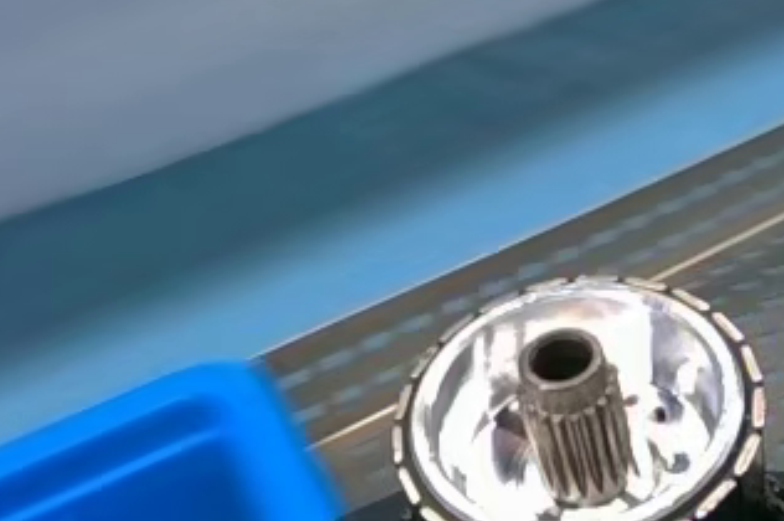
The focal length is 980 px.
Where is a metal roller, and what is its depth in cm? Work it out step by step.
Position in the image: (579, 432)
Edge pixels: (393, 453), (739, 486)
Size in the image = √((739 - 393)² + (486 - 453)²) = 348 px
Actual size ≈ 3.3 cm
Distance = focal length × actual size / size in the image = 980 × 3.3 / 348 = 9.3 cm
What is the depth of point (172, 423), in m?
0.263
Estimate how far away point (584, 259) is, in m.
0.362
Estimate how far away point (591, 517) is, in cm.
8.8
